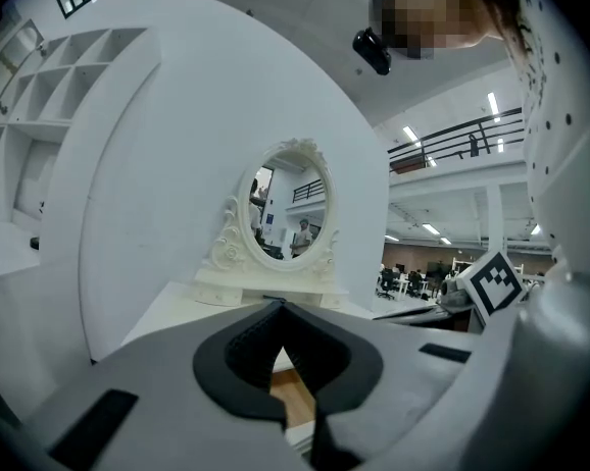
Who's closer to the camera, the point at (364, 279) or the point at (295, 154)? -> The point at (295, 154).
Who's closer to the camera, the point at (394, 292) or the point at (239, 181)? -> The point at (239, 181).
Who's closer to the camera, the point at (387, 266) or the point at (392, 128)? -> The point at (392, 128).
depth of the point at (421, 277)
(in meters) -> 5.75 meters.
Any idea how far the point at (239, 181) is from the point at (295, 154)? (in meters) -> 0.33 meters.
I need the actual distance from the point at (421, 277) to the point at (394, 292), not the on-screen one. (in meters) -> 1.81 meters.
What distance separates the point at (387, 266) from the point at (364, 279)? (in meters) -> 5.89 meters.
